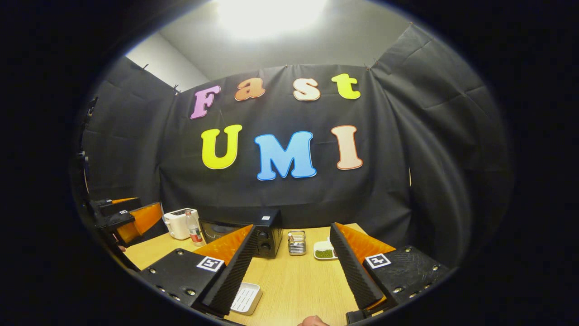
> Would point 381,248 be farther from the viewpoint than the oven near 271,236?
No
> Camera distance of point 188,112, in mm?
About 924 mm
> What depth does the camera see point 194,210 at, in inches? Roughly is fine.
About 27 in
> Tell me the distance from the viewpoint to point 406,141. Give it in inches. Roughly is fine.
About 26 in
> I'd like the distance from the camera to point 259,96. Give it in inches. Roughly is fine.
About 36 in
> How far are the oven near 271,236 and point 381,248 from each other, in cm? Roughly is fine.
About 48 cm
